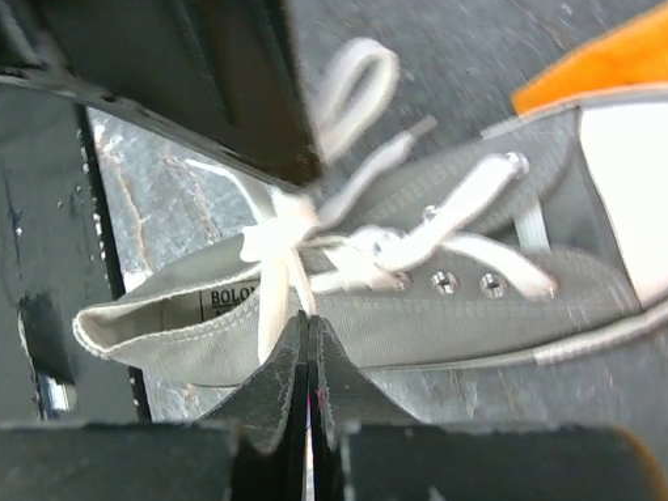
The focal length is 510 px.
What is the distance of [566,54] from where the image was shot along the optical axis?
0.220 metres

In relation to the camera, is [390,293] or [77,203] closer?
[390,293]

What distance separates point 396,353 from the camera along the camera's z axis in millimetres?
196

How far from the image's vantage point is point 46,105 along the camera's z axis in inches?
12.20

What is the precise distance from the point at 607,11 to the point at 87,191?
0.912 feet

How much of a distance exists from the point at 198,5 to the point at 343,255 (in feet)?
0.279

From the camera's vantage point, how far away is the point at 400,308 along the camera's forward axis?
18.9 centimetres

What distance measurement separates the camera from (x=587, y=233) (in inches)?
6.78

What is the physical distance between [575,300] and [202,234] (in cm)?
18.0

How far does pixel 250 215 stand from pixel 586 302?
0.158 metres

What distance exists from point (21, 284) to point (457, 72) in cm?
27.4

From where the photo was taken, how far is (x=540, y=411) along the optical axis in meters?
0.211

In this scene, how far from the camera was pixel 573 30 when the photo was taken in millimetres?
220

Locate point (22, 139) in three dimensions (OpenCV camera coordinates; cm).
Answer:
(-19.5, -7.0, 31.3)

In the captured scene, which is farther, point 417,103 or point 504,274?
point 417,103

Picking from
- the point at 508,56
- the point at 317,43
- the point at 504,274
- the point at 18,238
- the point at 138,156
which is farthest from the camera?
the point at 18,238

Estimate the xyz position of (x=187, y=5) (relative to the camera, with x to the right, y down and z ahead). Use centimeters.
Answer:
(-3.5, -5.8, 12.0)

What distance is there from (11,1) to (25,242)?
9.65 inches

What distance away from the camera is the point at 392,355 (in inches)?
7.73

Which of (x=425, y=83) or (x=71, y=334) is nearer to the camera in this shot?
(x=425, y=83)

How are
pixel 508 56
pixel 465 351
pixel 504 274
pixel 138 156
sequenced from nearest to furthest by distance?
pixel 504 274
pixel 465 351
pixel 508 56
pixel 138 156

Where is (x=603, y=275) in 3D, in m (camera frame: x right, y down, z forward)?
(0.088, 0.008, 0.169)

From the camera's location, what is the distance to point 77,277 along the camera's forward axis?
29.1cm
